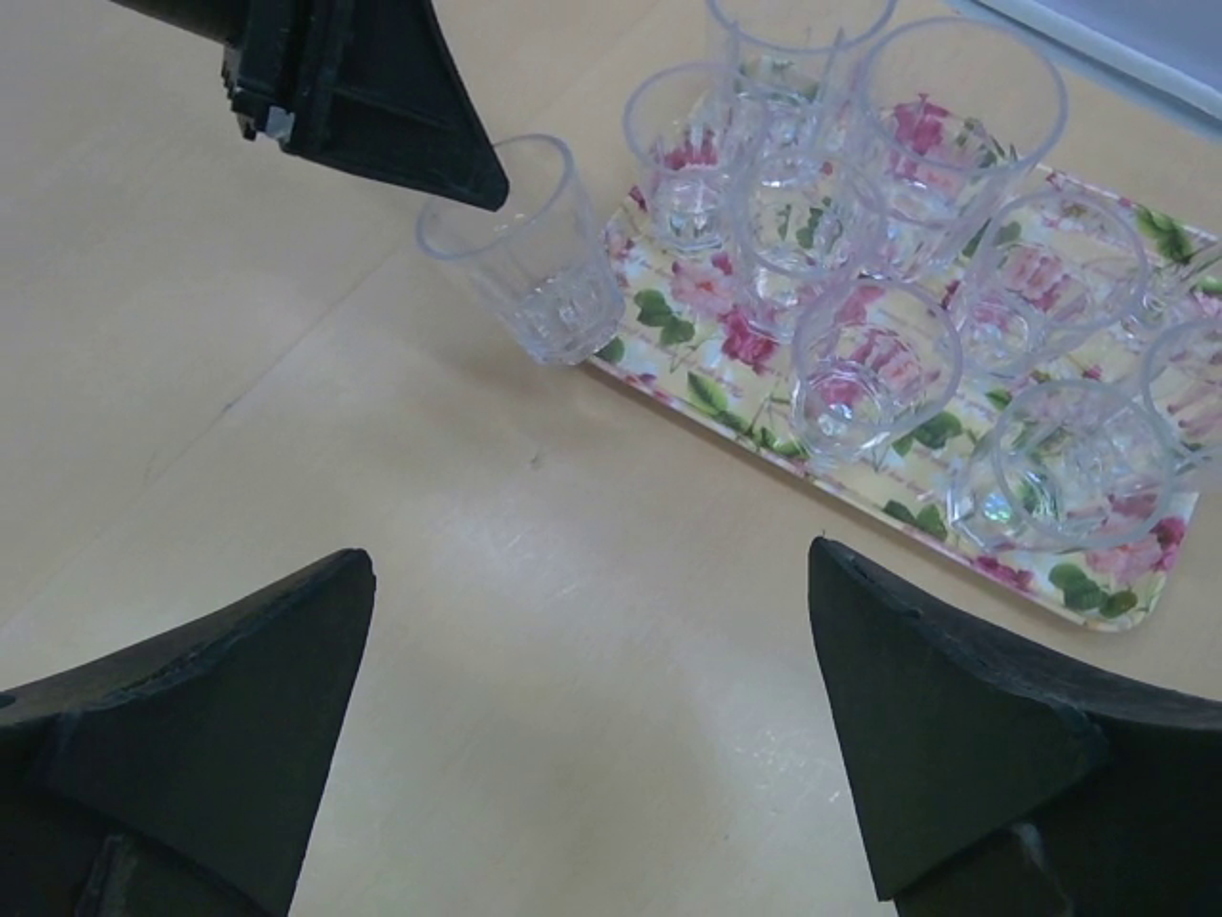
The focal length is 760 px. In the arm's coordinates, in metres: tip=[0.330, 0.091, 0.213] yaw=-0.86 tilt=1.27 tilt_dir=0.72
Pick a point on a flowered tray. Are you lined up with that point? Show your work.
Flowered tray: pixel (684, 348)
Where the gripper would land if lowered straight down: (614, 680)
Gap right in the picture ~ 0.036 m
Gap up in the picture ~ 0.155 m
Picture right, in the arm's axes = (cos(yaw), sin(yaw)) = (cos(-0.86), sin(-0.86)) = (0.652, -0.758)
Picture up, in the arm's axes = (-sin(yaw), cos(yaw)) = (0.758, 0.652)
Move = gap right * picture right + gap up * picture up = 0.036 * (0.652, -0.758) + 0.155 * (0.758, 0.652) = (0.141, 0.074) m
Target = tip + move = (0.330, 0.091) + (0.141, 0.074) = (0.471, 0.165) m
Length of the move = sqrt(0.141**2 + 0.074**2) = 0.159 m
Lined up (within 0.02 m)? 0.159 >= 0.02, so no
